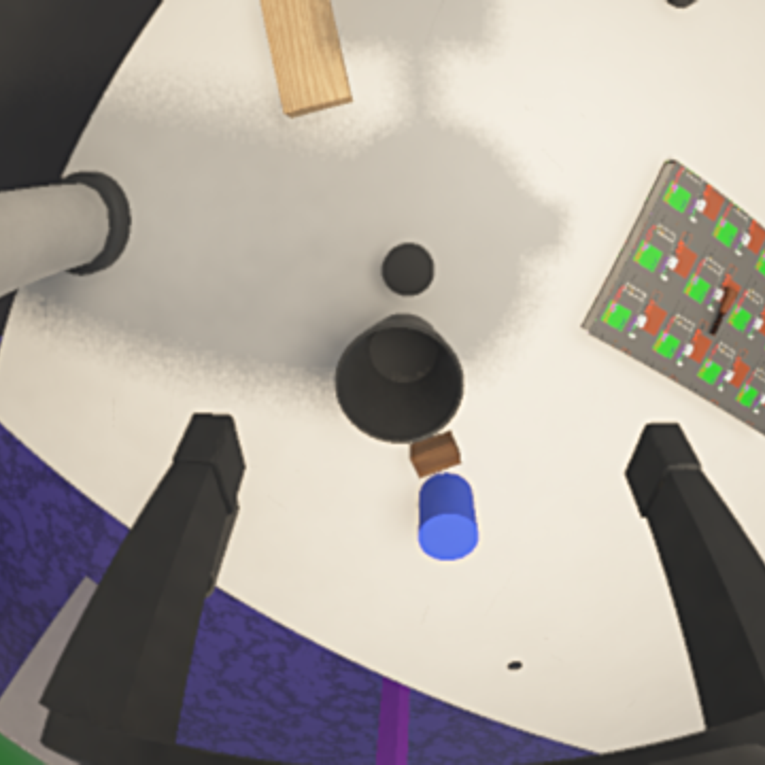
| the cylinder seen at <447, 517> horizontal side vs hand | right |
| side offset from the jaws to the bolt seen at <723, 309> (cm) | right by 24.4 |
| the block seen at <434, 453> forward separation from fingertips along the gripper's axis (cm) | 21.2 |
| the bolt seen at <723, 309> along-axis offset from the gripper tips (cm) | 23.4 |
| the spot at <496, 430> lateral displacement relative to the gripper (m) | right by 0.067 |
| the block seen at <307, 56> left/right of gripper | left |
